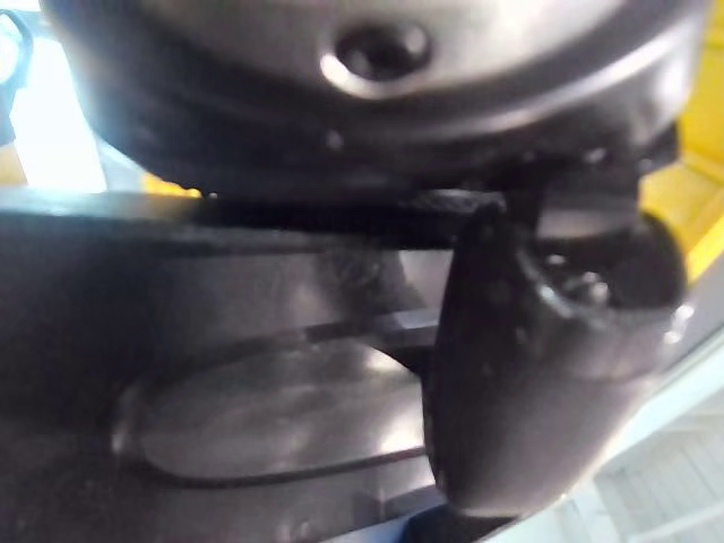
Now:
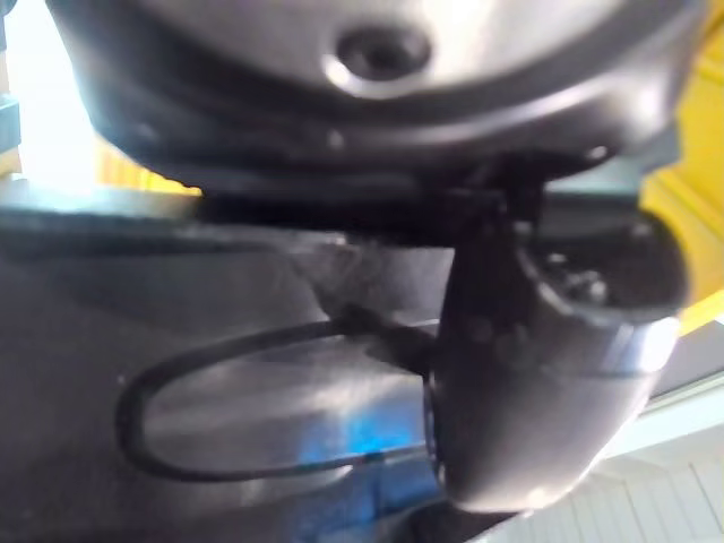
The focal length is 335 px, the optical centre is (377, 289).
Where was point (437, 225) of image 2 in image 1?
on the gripper
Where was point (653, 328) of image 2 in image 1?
moved
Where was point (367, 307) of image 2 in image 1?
moved
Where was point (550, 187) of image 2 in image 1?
moved
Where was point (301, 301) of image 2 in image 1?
moved
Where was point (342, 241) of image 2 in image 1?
moved
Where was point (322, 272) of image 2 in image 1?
moved
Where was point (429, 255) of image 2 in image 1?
moved
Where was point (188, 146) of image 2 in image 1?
on the gripper
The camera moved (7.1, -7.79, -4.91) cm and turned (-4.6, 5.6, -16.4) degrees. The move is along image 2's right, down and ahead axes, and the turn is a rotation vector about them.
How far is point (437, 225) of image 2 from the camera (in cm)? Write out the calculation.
Match in image 1: it moves with the camera, so can't triangulate
Depth ≈ 7.1 cm
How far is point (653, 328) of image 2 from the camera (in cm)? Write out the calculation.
Match in image 1: it moved, so can't triangulate
Depth ≈ 5.0 cm
